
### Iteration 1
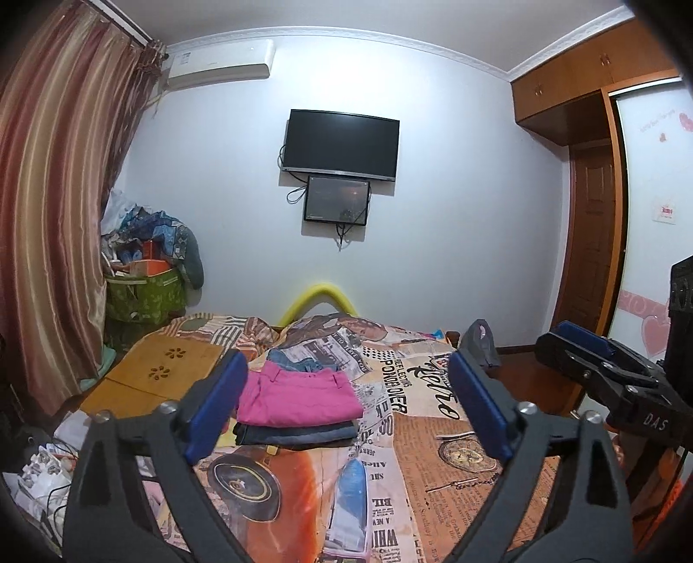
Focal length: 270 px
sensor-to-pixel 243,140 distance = 1.51 m.
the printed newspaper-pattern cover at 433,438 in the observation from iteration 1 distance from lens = 0.48 m.

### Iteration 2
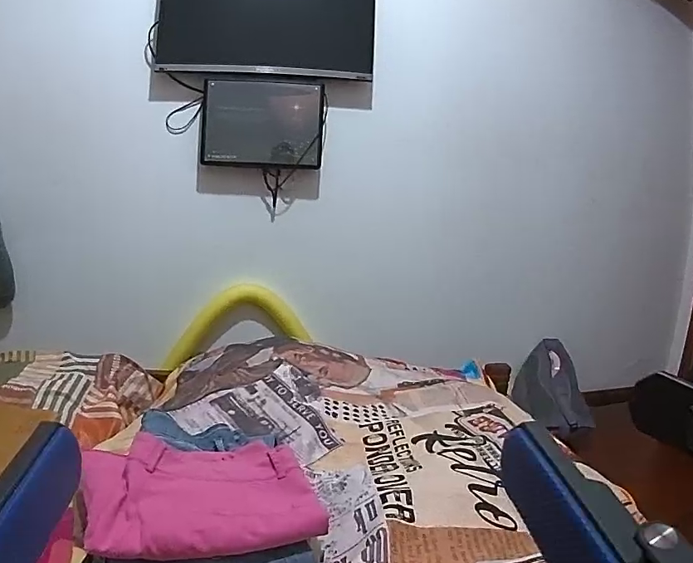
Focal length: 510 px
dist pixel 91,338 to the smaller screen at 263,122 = 0.96 m.
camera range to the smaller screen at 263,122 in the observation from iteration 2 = 1.55 m.
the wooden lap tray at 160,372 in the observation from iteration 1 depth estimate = 0.63 m.
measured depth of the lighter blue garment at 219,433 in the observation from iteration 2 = 0.68 m.
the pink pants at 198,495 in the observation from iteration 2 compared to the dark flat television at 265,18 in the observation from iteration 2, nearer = The pink pants.
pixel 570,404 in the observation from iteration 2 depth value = 1.72 m.
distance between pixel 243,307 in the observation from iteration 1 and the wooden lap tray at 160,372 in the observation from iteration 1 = 1.11 m.
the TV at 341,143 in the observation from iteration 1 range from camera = 1.51 m.
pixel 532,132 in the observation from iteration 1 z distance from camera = 1.64 m.
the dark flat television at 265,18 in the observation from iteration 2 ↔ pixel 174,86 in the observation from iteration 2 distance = 0.38 m.
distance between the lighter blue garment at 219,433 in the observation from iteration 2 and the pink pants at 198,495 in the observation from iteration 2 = 0.19 m.
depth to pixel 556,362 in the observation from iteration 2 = 1.85 m.
